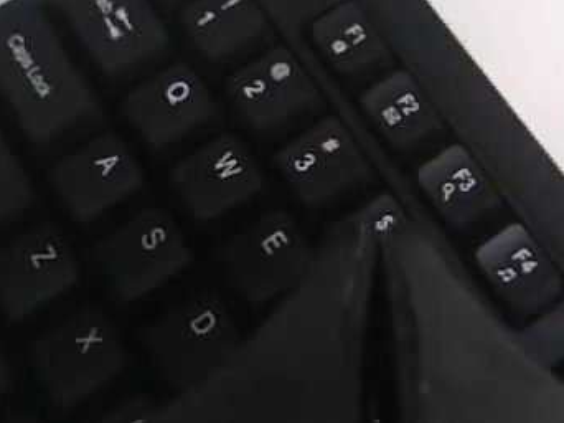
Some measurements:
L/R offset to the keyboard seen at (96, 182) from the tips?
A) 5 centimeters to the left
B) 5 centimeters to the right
A
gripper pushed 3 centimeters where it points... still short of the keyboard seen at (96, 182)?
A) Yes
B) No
A
